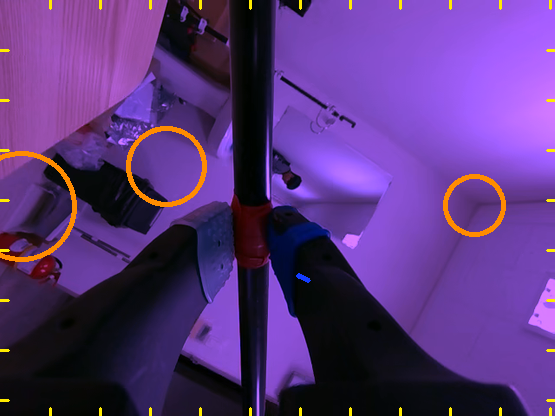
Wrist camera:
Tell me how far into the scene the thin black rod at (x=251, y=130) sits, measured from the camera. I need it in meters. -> 0.10
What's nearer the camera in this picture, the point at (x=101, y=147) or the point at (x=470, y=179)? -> point at (x=101, y=147)
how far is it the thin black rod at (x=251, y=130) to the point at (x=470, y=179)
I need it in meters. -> 2.64
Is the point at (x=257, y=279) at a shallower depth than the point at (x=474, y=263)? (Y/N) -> Y
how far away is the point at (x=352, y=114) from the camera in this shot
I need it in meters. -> 2.41
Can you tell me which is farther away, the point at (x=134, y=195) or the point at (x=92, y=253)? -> point at (x=92, y=253)
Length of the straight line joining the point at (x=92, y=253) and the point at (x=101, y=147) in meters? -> 0.89
